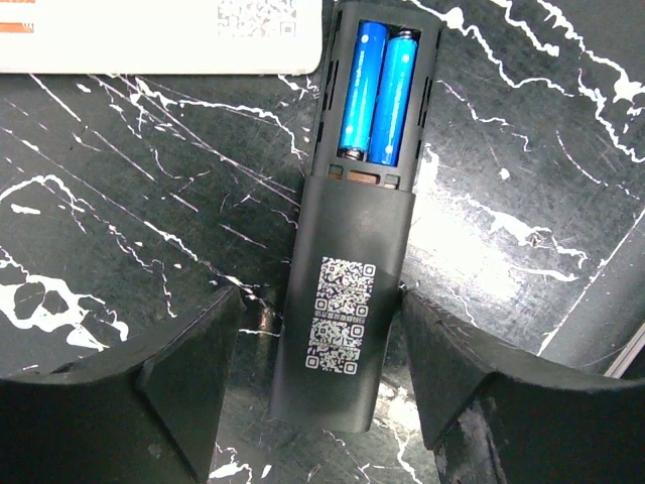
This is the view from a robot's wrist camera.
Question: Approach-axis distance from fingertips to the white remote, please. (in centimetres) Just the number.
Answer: 6.7

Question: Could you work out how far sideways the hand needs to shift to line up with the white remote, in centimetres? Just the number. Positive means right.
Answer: -9.9

